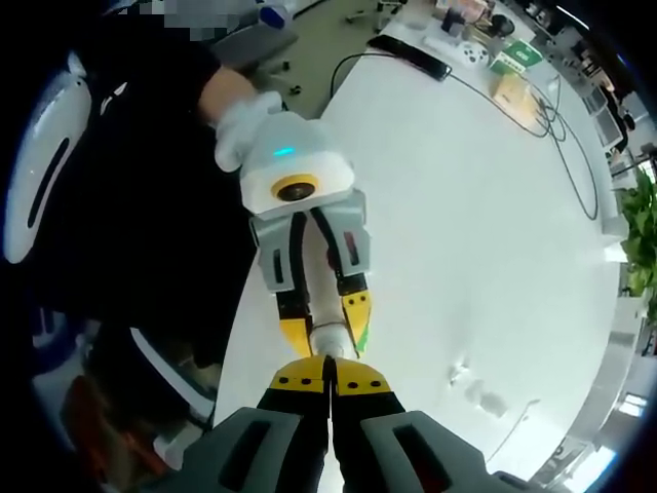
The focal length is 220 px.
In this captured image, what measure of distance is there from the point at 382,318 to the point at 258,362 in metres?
0.153

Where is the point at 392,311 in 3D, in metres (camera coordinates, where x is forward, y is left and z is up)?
(0.233, -0.060, -0.064)

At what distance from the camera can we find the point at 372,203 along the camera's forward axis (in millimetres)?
240

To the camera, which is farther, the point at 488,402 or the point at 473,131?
the point at 473,131

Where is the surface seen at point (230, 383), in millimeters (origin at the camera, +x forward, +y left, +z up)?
(217, 137, -164)

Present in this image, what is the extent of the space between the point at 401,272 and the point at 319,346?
0.132 m

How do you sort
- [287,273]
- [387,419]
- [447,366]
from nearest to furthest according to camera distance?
[387,419], [287,273], [447,366]

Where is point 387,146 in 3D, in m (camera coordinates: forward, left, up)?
(0.248, -0.062, 0.137)

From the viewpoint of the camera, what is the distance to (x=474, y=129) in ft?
0.856

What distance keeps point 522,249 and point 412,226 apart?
0.203 metres

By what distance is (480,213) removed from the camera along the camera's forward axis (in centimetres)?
25.0

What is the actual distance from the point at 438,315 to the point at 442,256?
0.072 m

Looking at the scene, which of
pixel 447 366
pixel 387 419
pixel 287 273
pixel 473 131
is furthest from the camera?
pixel 473 131

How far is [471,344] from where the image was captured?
236 millimetres

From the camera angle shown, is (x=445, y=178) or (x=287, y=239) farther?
(x=445, y=178)

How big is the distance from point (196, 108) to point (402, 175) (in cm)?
33.1

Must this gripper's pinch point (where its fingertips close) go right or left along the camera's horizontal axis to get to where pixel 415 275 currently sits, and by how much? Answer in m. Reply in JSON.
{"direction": "right", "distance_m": 0.076}

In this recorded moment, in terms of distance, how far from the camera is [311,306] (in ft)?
0.752

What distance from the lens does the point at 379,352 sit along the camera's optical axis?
22.9 centimetres

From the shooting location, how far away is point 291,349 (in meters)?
0.225

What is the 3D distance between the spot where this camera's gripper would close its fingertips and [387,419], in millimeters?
74

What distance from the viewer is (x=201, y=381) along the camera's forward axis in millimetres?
254

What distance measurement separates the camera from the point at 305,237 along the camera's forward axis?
23.2 centimetres

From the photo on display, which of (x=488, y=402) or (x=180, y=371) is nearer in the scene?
(x=488, y=402)

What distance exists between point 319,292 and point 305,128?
0.545 ft

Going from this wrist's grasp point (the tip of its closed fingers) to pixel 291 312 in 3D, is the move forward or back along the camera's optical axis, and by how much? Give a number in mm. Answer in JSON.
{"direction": "forward", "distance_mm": 30}

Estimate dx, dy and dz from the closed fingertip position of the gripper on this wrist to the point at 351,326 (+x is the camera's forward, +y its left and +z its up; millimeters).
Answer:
(29, 2, 2)
